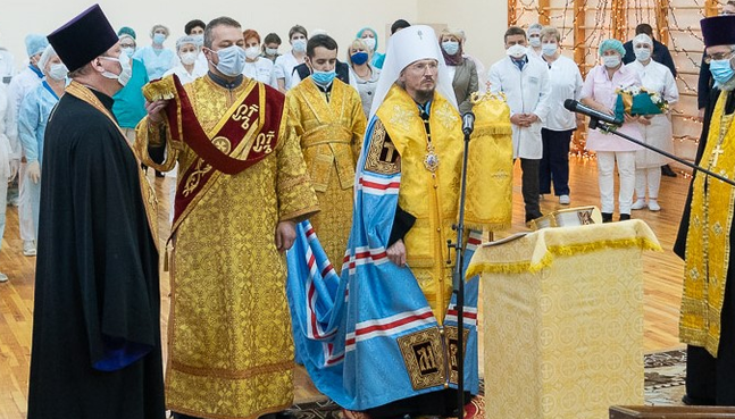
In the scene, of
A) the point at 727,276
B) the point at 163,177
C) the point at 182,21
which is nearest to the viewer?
the point at 727,276

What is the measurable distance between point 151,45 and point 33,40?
21.8 feet

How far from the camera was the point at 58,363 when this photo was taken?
152 inches

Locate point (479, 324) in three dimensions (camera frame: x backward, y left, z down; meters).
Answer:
(-7.20, -0.72, 0.73)

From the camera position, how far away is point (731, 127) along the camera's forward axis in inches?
200

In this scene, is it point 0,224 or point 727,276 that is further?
point 0,224

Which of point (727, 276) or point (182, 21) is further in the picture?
point (182, 21)

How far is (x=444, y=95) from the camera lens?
5.46m

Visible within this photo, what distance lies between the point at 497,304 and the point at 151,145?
1.74 metres

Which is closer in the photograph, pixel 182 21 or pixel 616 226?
pixel 616 226

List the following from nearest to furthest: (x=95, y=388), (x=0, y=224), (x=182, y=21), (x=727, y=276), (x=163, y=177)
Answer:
(x=95, y=388)
(x=727, y=276)
(x=0, y=224)
(x=163, y=177)
(x=182, y=21)

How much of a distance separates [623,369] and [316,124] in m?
3.11

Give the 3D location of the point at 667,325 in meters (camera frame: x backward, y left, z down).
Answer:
(-7.04, -1.87, 0.72)

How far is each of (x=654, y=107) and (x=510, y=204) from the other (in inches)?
217

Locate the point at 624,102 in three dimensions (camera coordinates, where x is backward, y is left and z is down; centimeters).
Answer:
(-1048, -238, -99)

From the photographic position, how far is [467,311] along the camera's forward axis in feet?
17.8

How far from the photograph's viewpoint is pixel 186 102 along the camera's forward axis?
16.2 ft

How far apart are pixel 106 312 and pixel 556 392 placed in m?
1.58

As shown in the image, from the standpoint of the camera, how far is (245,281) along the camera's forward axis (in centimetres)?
509

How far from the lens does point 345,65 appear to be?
338 inches

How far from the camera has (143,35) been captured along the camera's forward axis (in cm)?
1832

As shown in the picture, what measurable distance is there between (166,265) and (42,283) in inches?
54.0

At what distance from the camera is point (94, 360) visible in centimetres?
379
